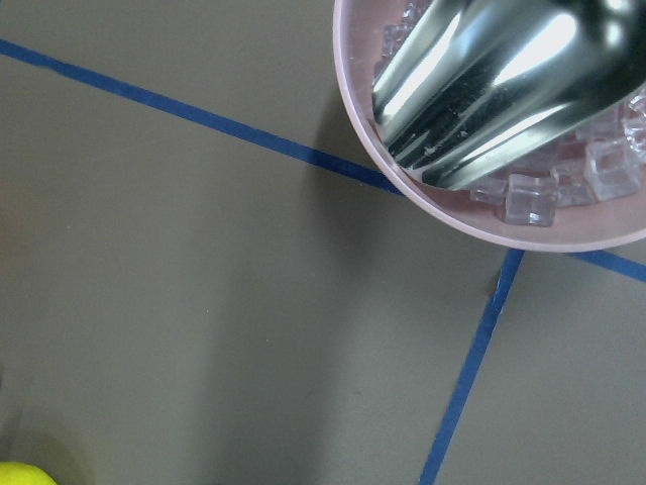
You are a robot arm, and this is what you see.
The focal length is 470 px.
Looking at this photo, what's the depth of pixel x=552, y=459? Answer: 307 millimeters
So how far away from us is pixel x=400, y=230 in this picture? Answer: 312 millimeters
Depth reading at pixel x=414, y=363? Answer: 314 millimeters
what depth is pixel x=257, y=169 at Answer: 321 millimeters
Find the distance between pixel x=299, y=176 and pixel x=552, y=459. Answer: 252 millimeters
